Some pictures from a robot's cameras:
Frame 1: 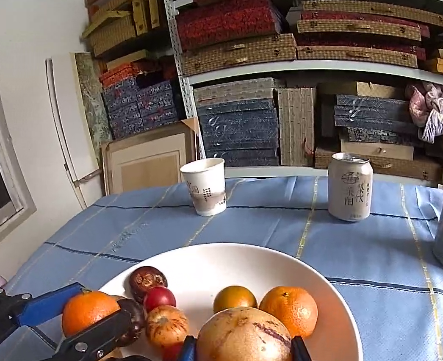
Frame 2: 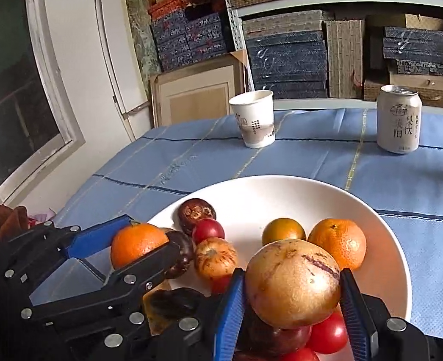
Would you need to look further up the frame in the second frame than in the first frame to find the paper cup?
yes
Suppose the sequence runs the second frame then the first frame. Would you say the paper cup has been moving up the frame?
no
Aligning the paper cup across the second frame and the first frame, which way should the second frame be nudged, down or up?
down
